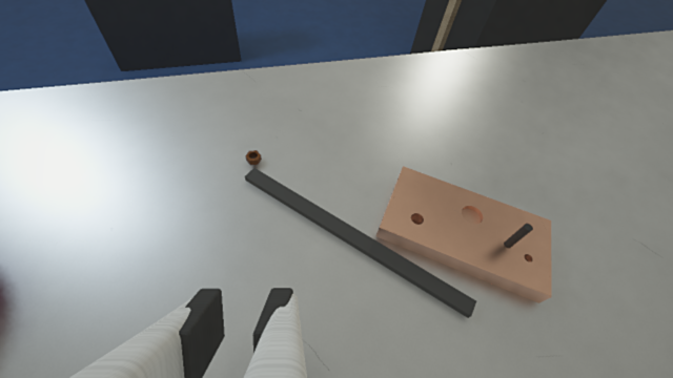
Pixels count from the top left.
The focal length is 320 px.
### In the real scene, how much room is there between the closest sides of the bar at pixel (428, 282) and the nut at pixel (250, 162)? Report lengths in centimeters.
~0.6 cm.

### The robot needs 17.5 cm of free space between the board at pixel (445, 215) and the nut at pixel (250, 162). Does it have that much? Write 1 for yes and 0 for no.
0

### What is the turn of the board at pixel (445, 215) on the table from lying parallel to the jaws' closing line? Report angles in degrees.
~23 degrees.

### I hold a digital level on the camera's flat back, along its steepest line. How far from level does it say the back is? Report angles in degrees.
~36 degrees.

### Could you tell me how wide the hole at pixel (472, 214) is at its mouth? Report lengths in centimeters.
~1.4 cm.

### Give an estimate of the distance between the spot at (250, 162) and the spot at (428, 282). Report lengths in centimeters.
~14.2 cm.

